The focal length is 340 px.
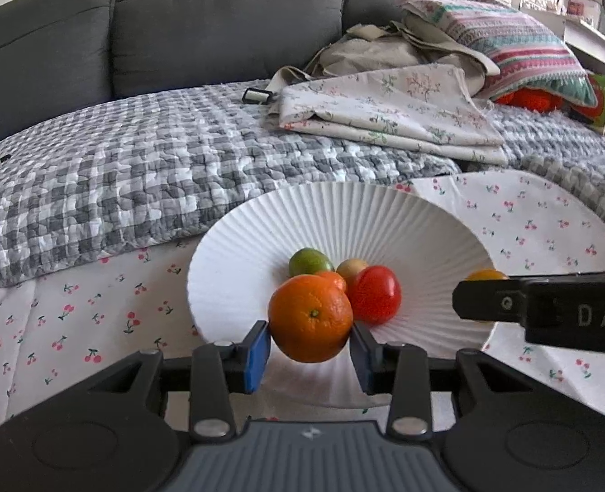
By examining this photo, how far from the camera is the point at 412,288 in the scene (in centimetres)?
24.5

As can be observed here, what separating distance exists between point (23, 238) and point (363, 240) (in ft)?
1.115

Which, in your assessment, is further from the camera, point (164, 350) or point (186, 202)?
point (186, 202)

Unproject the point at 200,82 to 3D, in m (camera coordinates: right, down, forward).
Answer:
(-0.234, -0.371, 0.679)

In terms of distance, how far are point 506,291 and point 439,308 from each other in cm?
12.2

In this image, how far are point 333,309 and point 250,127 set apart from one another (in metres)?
0.312

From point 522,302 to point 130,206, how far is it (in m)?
0.316

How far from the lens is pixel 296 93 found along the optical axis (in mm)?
471

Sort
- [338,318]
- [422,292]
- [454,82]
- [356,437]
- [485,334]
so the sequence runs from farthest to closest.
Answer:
1. [454,82]
2. [422,292]
3. [485,334]
4. [338,318]
5. [356,437]

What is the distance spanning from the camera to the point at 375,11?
0.725 meters

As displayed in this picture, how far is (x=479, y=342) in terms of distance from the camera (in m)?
0.166

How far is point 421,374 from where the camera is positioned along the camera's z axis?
0.261 feet

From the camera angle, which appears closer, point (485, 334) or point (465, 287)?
point (465, 287)

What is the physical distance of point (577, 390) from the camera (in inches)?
6.45

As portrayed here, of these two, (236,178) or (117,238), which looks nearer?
(117,238)

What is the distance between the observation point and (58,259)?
0.879ft

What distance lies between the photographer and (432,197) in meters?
0.334

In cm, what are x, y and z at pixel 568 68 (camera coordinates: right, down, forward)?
(53.4, -36.4, 44.9)

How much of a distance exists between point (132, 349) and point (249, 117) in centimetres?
32.5

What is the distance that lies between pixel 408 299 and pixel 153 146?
1.005ft

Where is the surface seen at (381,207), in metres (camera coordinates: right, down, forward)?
(0.071, -0.035, 0.296)

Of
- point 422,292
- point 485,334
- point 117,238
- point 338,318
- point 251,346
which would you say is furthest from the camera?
point 117,238

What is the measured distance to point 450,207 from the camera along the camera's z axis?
33.5cm
